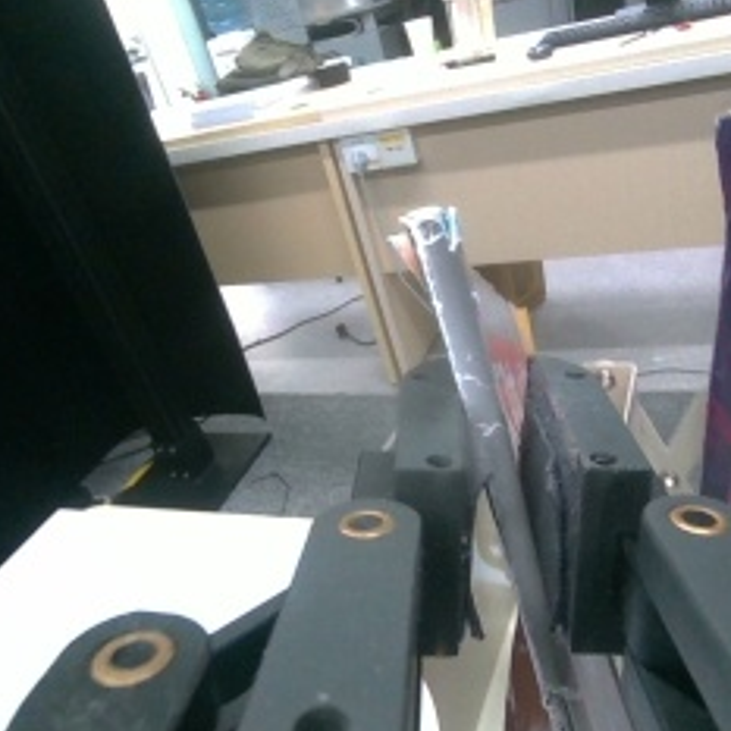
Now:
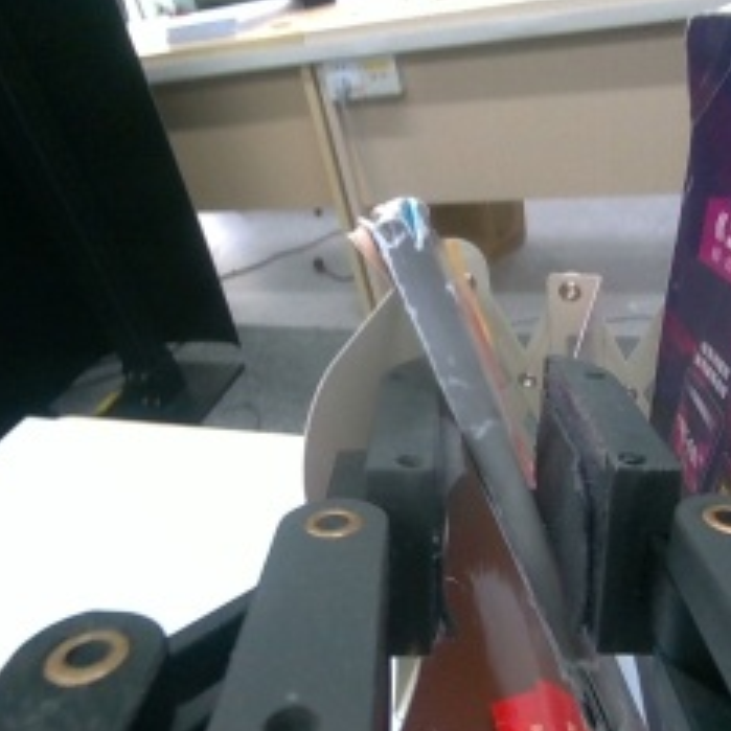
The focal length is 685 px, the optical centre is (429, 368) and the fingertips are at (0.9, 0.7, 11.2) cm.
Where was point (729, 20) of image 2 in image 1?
out of view
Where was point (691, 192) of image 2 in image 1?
[729, 284]
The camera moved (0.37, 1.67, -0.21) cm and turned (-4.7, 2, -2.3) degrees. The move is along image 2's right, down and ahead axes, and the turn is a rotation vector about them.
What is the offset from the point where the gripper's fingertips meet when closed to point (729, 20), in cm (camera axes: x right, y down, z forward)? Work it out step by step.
Same point in image 1: out of view, so can't triangulate
Depth ≈ 19.5 cm
Right of the camera = (x - centre x) × depth / focal length = (729 - 429) × 19.5 / 685 = 8.5 cm
Down from the camera = (y - centre y) × depth / focal length = (20 - 368) × 19.5 / 685 = -9.9 cm
Offset = (right, down, depth) - fingertips = (8.5, -9.9, 19.5) - (0.9, 0.7, 11.2) = (7.6, -10.6, 8.3) cm
If I closed now, would that point be between the fingertips? no
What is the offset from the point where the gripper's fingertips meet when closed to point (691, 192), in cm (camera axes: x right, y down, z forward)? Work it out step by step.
Same point in image 1: (729, 284)
Lens distortion: small
Corrected for the turn = (729, 284) rotated by (4.7, -2, 2.3) degrees = (709, 240)
Parallax in y = 240 - 192 = 48 px
Pixels from centre = 240 - 368 = -128 px
Depth = (focal length × move down - pixels from centre × move ahead) / parallax = (685 × 1.67 - (-128) × (-0.21)) / 48 = (1143.95 - 26.88) / 48 = 1117.07 / 48 = 23.3 cm
Right of the camera = (x - centre x) × depth / focal length = (691 - 429) × 23.3 / 685 = 8.9 cm
Down from the camera = (y - centre y) × depth / focal length = (192 - 368) × 23.3 / 685 = -6.0 cm
Offset = (right, down, depth) - fingertips = (8.9, -6.0, 23.3) - (0.9, 0.7, 11.2) = (8.0, -6.7, 12.1) cm
If I closed now, would that point be between the fingertips? no
